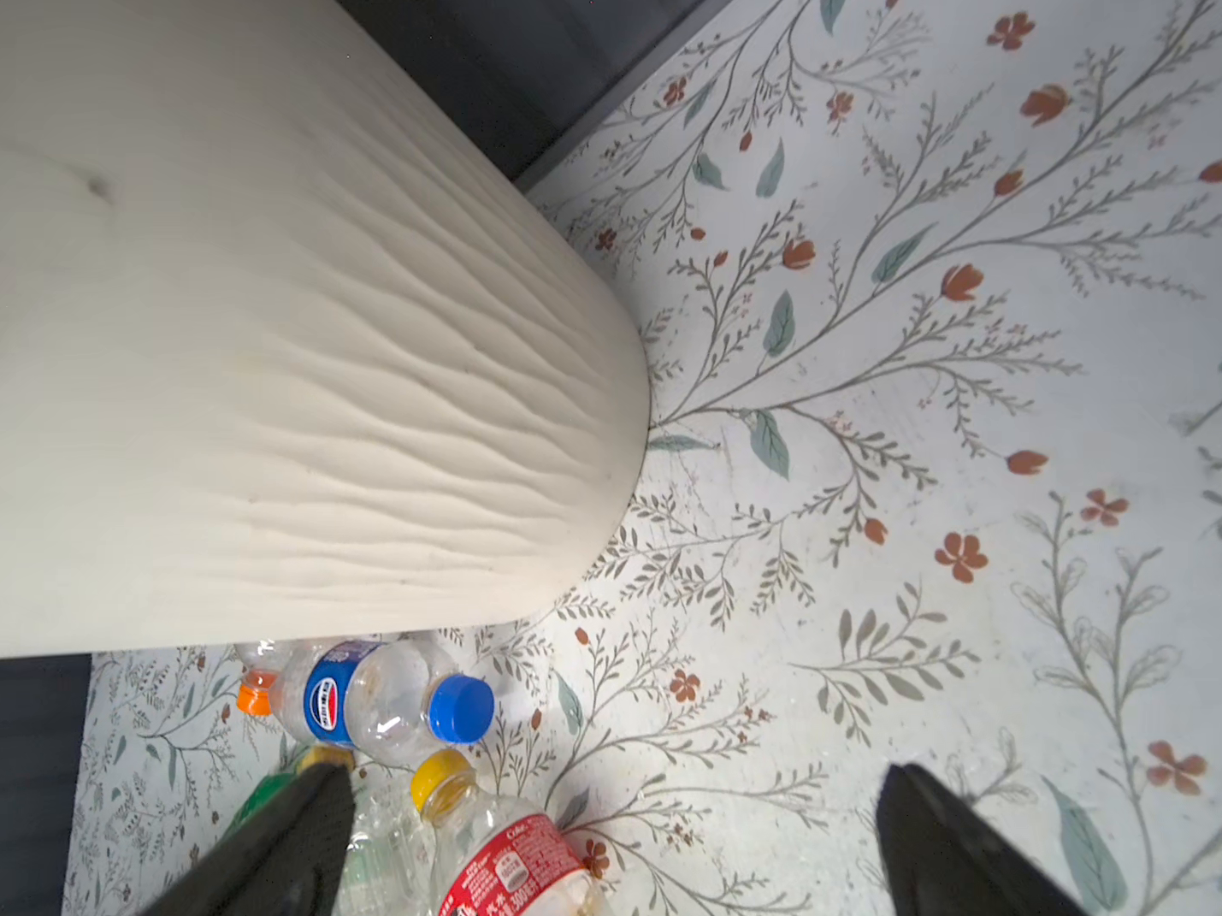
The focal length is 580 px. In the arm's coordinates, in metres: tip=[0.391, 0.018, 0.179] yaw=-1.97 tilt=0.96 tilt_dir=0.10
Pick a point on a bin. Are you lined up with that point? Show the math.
Bin: at (225, 366)
Spot straight below the gripper: (849, 726)
Offset right in the picture: about -0.086 m
Offset up in the picture: about 0.084 m
Picture right, in the arm's axes = (cos(yaw), sin(yaw)) = (cos(-1.97), sin(-1.97)) = (-0.389, -0.921)
Picture up, in the arm's axes = (-sin(yaw), cos(yaw)) = (0.921, -0.389)
Move = offset right * picture right + offset up * picture up = -0.086 * (-0.389, -0.921) + 0.084 * (0.921, -0.389) = (0.111, 0.047) m
Target = tip + move = (0.391, 0.018) + (0.111, 0.047) = (0.502, 0.065) m
Length of the move = sqrt(0.111^2 + 0.047^2) = 0.121 m
Lined up (within 0.02 m)? 0.121 >= 0.02, so no
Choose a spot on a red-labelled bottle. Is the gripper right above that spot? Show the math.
Red-labelled bottle: at (510, 890)
Spot straight below the gripper: (849, 726)
Offset right in the picture: about -0.129 m
Offset up in the picture: about -0.059 m
Picture right, in the arm's axes = (cos(yaw), sin(yaw)) = (cos(-1.97), sin(-1.97)) = (-0.389, -0.921)
Picture up, in the arm's axes = (-sin(yaw), cos(yaw)) = (0.921, -0.389)
Move = offset right * picture right + offset up * picture up = -0.129 * (-0.389, -0.921) + (-0.059) * (0.921, -0.389) = (-0.004, 0.142) m
Target = tip + move = (0.391, 0.018) + (-0.004, 0.142) = (0.387, 0.160) m
Length of the move = sqrt((-0.004)^2 + 0.142^2) = 0.142 m
Lined up (within 0.02 m)? 0.142 >= 0.02, so no
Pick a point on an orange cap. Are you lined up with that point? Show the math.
Orange cap: at (255, 700)
Spot straight below the gripper: (849, 726)
Offset right in the picture: about -0.385 m
Offset up in the picture: about 0.006 m
Picture right, in the arm's axes = (cos(yaw), sin(yaw)) = (cos(-1.97), sin(-1.97)) = (-0.389, -0.921)
Picture up, in the arm's axes = (-sin(yaw), cos(yaw)) = (0.921, -0.389)
Move = offset right * picture right + offset up * picture up = -0.385 * (-0.389, -0.921) + 0.006 * (0.921, -0.389) = (0.155, 0.352) m
Target = tip + move = (0.391, 0.018) + (0.155, 0.352) = (0.546, 0.370) m
Length of the move = sqrt(0.155^2 + 0.352^2) = 0.385 m
Lined up (within 0.02 m)? 0.385 >= 0.02, so no
